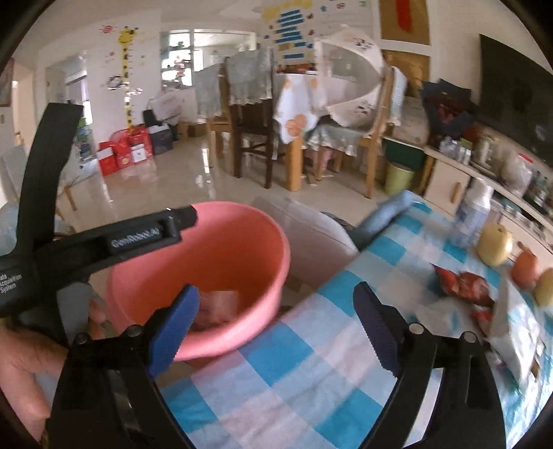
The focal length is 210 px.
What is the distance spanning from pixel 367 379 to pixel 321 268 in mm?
196

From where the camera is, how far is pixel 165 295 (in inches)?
11.26

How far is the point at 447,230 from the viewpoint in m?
0.34

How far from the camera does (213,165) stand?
6.237 ft

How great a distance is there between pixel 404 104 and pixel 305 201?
102.2cm

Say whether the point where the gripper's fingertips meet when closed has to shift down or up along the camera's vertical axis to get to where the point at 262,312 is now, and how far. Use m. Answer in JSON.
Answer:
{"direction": "down", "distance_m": 0.040}

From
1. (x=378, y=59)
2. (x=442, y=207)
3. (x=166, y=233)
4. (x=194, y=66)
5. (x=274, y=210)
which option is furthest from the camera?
(x=194, y=66)

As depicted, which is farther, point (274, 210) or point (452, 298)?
point (274, 210)

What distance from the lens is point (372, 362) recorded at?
0.540 feet

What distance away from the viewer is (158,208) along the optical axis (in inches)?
51.43

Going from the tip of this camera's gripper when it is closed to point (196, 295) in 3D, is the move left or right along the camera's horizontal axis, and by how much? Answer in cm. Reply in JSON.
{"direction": "left", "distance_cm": 4.5}

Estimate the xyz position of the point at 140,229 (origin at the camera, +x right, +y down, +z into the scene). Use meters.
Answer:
(-0.073, 0.001, 0.096)

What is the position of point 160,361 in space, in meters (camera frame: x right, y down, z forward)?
(-0.046, 0.052, 0.063)

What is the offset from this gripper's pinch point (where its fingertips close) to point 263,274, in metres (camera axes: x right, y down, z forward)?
(-0.022, 0.029, 0.176)

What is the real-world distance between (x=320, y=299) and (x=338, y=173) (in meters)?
1.63

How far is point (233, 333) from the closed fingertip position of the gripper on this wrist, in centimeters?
6.1

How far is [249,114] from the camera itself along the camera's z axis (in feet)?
4.16

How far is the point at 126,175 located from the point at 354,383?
259.9 cm

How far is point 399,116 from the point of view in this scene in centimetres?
110.2

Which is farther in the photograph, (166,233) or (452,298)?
(452,298)

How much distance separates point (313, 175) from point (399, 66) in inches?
46.12

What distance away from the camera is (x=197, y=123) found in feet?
9.64

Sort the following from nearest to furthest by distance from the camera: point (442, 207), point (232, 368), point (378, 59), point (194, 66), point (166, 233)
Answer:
point (166, 233), point (232, 368), point (378, 59), point (442, 207), point (194, 66)

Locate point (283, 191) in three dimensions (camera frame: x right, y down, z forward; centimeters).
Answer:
(3.6, -25.4, 142.5)

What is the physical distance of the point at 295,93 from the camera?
1.03 meters

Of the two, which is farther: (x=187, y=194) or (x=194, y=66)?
(x=194, y=66)

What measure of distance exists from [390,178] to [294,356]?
148.9 cm
